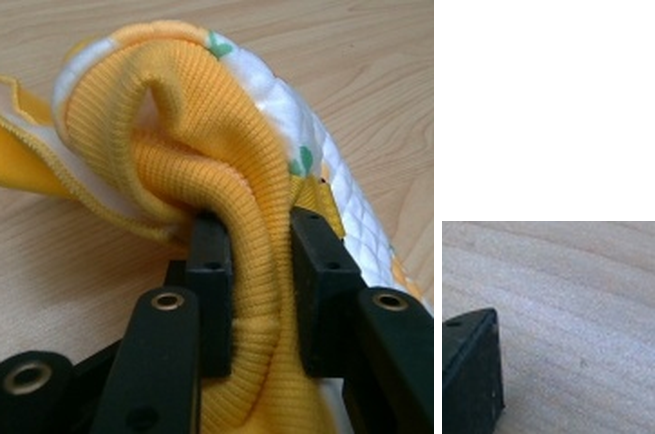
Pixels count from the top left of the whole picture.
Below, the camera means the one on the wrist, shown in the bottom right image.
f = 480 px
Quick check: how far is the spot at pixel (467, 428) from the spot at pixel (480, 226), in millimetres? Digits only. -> 71
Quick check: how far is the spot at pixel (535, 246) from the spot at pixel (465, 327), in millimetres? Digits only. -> 49
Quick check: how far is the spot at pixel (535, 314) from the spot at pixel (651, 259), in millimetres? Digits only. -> 33
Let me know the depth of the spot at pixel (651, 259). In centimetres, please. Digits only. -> 12.1
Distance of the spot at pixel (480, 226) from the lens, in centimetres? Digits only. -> 13.2
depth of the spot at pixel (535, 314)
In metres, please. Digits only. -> 0.117
